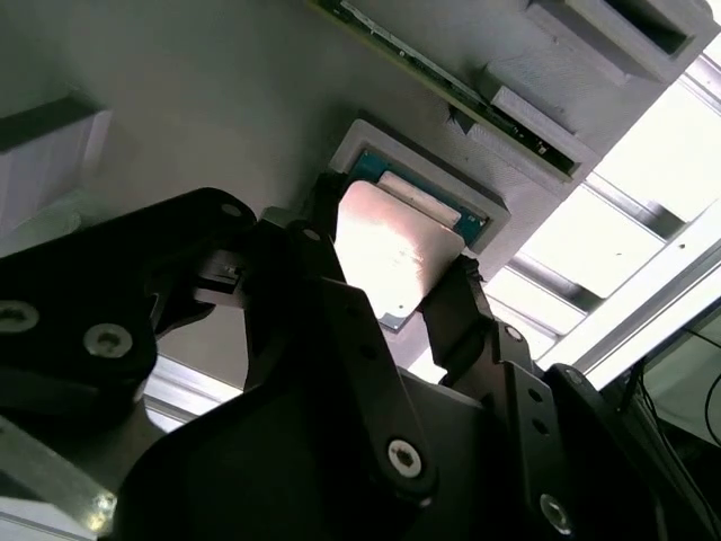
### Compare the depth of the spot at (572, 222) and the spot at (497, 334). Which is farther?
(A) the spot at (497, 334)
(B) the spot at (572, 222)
(B) the spot at (572, 222)

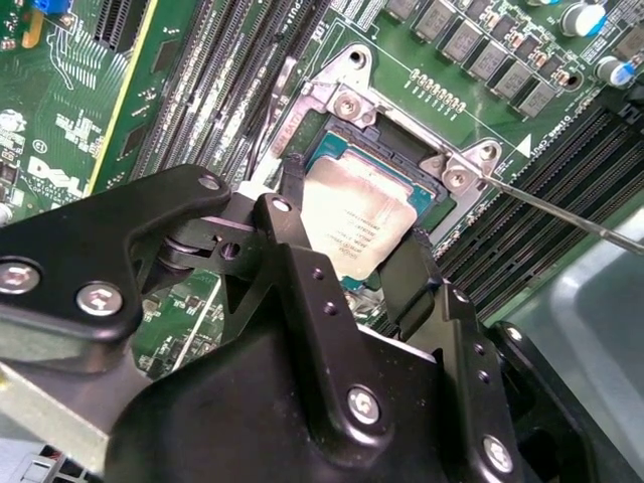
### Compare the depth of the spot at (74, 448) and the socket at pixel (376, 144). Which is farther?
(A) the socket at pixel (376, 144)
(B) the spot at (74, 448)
(A) the socket at pixel (376, 144)

